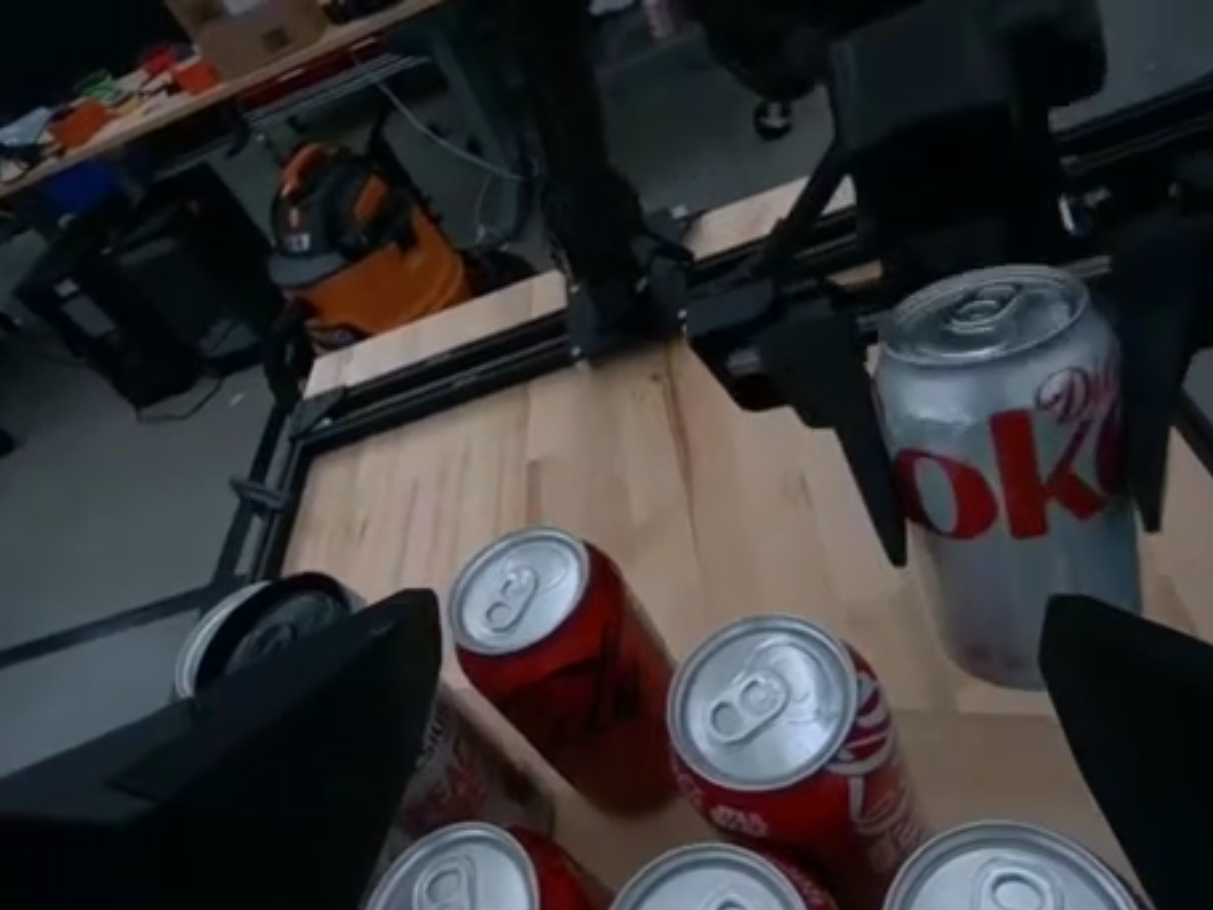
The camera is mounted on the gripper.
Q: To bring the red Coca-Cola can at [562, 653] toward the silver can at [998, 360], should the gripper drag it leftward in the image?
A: no
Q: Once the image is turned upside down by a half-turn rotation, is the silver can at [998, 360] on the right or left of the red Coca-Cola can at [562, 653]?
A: left
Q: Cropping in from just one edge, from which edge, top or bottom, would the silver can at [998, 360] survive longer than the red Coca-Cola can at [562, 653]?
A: bottom
